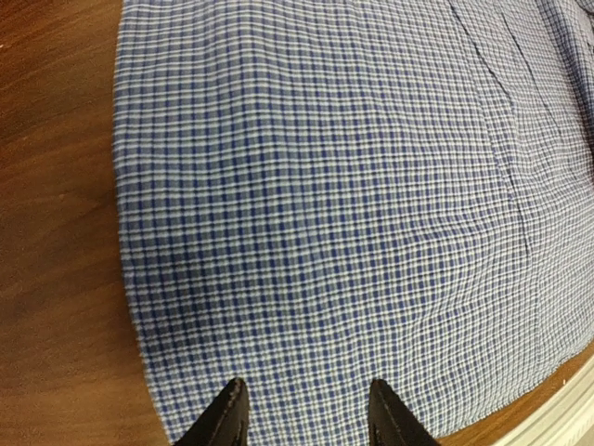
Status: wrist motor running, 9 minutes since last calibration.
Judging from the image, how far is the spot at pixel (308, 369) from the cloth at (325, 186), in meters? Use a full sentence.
The vector from the spot at pixel (308, 369) to the cloth at (325, 186) has a length of 0.100 m.
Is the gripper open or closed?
It is open.
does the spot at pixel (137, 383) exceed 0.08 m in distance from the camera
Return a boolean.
true
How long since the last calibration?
It has been 9 minutes since the last calibration.
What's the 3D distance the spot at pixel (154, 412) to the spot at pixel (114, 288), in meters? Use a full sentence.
The segment joining the spot at pixel (154, 412) and the spot at pixel (114, 288) has a length of 0.075 m.
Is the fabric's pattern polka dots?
No, the fabric has a checked pattern.
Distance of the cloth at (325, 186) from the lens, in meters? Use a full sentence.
Along the camera's viewing axis, the cloth at (325, 186) is 0.165 m out.
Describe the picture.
A blue and white checked fabric item lies on a brown wood-grain surface, with two dark gripper fingertips at the bottom edge.
